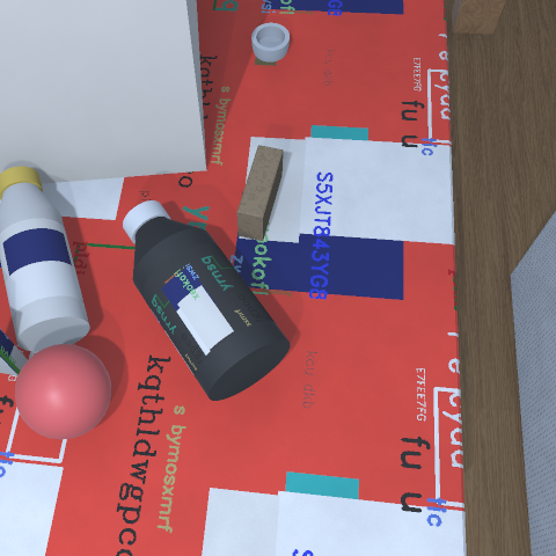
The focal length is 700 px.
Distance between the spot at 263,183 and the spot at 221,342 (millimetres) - 129 millimetres
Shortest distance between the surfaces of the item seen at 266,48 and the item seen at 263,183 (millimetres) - 106 millimetres
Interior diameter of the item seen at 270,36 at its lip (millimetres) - 23 millimetres
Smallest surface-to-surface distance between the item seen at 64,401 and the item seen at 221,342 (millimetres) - 43 millimetres
